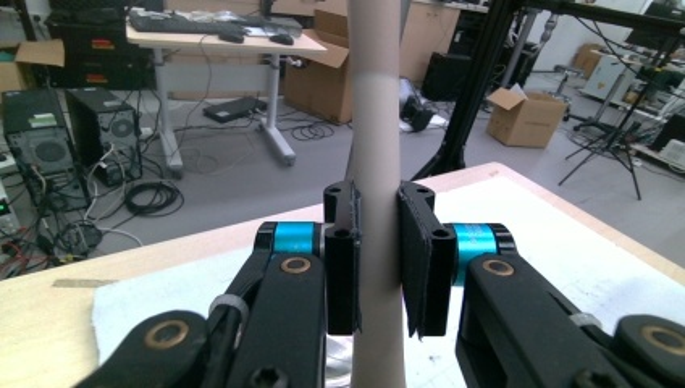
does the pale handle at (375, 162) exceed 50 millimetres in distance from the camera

Yes.

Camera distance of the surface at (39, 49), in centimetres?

203.4 centimetres.

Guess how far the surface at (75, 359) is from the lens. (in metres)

0.333 metres.

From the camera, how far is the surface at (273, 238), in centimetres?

8.4 centimetres.

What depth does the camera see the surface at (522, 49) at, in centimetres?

371.0 centimetres.

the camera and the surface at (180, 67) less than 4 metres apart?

Yes.

